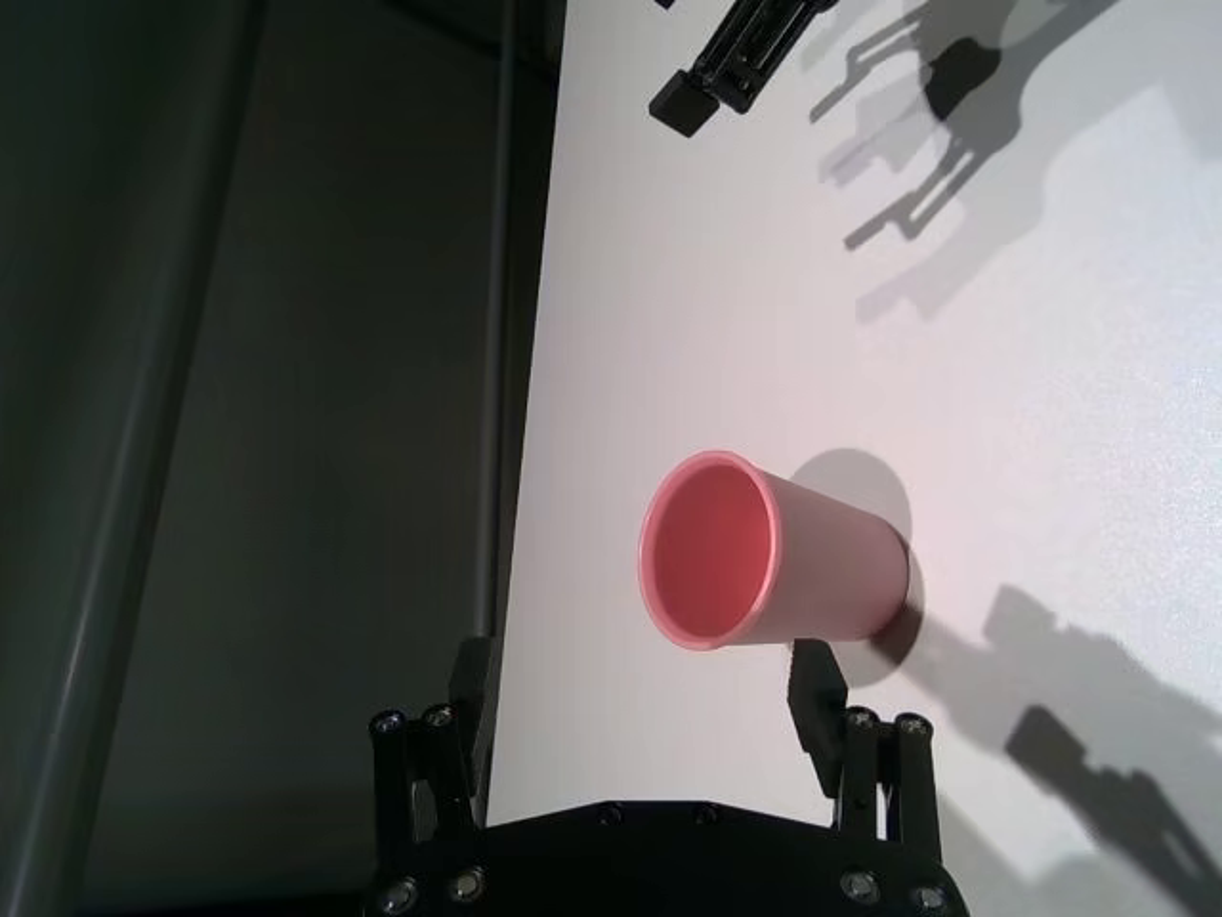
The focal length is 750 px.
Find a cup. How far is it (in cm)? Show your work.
Position in the image: (753, 558)
Opposite edges: (640, 550), (905, 550)
Apparent size = 905 - 640 = 265 px
Physical size ≈ 9.9 cm
Distance from the camera = focal length × physical size / apparent size = 750 × 9.9 / 265 = 28.0 cm
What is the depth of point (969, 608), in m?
0.26
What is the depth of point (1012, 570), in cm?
24.7
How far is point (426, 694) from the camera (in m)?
0.93
